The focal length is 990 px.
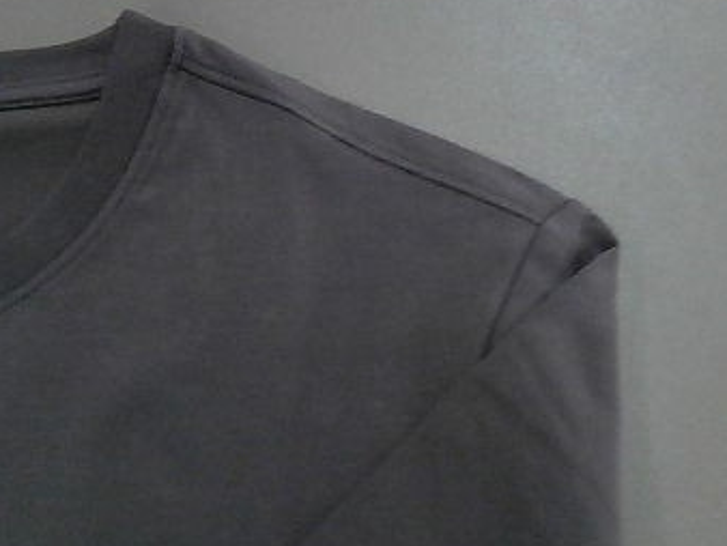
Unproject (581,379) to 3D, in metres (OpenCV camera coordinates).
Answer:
(0.063, 0.030, 0.290)

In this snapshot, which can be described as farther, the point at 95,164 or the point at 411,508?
the point at 95,164

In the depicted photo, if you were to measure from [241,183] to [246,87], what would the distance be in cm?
3.3

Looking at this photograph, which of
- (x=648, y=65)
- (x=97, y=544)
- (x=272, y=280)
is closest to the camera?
(x=97, y=544)

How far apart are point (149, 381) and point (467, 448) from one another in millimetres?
93

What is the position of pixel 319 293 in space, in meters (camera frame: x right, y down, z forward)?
(-0.013, 0.006, 0.298)

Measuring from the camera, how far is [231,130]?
0.313m

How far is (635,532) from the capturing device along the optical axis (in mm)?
278

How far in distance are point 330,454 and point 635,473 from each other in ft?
0.280

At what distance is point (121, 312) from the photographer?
0.295m

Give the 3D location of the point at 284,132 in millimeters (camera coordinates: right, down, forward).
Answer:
(-25, -45, 312)

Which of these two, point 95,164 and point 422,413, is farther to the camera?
point 95,164

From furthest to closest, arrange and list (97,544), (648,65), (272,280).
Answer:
1. (648,65)
2. (272,280)
3. (97,544)

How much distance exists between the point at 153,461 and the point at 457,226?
0.112 meters

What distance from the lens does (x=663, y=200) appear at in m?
0.308

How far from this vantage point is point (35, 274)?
0.299m

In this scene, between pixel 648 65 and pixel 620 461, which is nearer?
pixel 620 461

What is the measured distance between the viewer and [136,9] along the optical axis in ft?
1.075

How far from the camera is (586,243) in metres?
0.301

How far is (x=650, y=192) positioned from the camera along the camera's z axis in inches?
12.15

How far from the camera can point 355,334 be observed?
0.964 ft

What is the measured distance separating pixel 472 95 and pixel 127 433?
0.487 feet

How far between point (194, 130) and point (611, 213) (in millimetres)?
133
